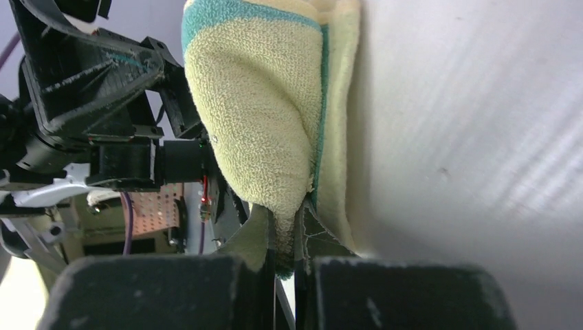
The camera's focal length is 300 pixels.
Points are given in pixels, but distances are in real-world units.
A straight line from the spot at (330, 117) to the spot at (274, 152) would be twenty-nine millimetres long.
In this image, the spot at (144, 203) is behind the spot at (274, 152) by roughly seven hundred seventy-two millimetres.
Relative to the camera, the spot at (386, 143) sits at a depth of one hundred eleven millimetres.
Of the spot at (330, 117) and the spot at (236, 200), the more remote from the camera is the spot at (236, 200).
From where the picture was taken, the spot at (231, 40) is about one hundred nineteen millimetres away.
